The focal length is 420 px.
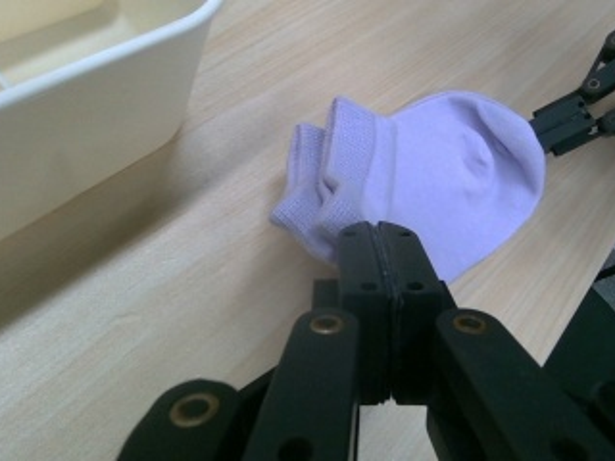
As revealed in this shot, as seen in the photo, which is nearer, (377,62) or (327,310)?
(327,310)

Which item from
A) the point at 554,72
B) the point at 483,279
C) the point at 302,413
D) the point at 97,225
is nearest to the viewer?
the point at 302,413

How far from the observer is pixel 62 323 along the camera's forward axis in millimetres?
140

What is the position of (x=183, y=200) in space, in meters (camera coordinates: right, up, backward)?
(-0.047, 0.011, -0.163)

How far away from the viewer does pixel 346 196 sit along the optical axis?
148mm

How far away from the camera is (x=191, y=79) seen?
125 mm

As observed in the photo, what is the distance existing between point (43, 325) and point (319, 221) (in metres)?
0.095

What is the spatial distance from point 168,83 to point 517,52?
0.234 meters

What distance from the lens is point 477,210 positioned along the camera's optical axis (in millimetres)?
202

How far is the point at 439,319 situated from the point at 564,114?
0.185 metres

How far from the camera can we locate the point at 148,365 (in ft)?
0.477

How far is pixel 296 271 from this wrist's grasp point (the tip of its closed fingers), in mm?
63

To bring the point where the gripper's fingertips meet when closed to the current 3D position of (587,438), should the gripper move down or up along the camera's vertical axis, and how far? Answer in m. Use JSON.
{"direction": "down", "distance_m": 0.016}

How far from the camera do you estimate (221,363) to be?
0.153 metres

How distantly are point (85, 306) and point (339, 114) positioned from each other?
0.115m

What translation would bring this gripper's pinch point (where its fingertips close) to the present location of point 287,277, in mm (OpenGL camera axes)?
(-24, -11, -57)

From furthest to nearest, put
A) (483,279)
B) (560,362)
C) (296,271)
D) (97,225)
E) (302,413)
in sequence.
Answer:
(560,362) → (483,279) → (296,271) → (97,225) → (302,413)

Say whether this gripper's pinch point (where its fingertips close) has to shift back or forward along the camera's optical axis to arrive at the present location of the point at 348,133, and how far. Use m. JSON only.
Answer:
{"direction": "forward", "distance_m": 0.052}

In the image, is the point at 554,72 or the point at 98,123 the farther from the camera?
the point at 554,72

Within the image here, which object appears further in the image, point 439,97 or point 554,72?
point 554,72

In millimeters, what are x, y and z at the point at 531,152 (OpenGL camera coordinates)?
(111, 39, -200)

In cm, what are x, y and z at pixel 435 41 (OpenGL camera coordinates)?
(7.3, 10.8, -23.3)

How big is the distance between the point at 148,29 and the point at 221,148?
2.02 inches

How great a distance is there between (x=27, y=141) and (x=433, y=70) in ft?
0.651

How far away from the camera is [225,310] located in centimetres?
15.8

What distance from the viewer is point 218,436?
0.051 metres

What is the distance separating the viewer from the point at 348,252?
0.323 ft
